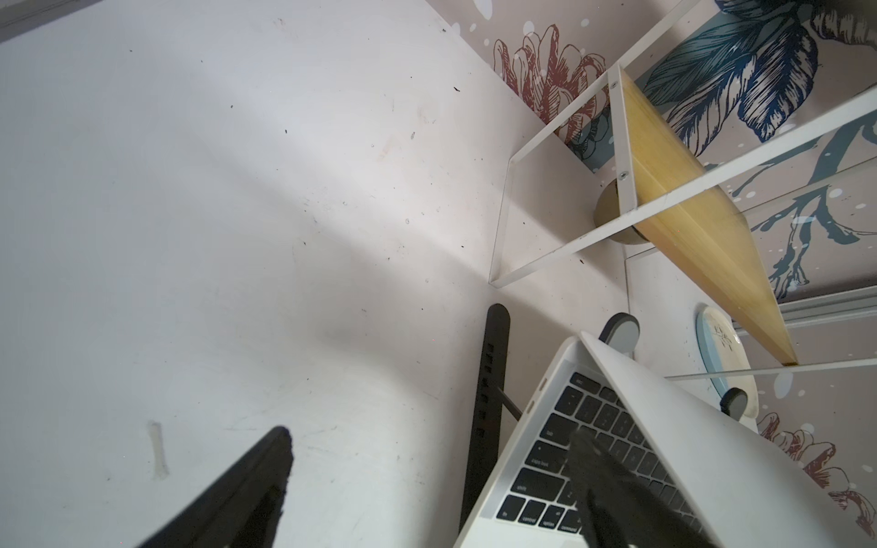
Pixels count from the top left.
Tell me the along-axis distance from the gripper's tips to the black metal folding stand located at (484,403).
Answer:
5.4 in.
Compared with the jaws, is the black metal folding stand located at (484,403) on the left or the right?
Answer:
Right.
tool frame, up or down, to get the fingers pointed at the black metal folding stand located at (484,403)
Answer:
Down.
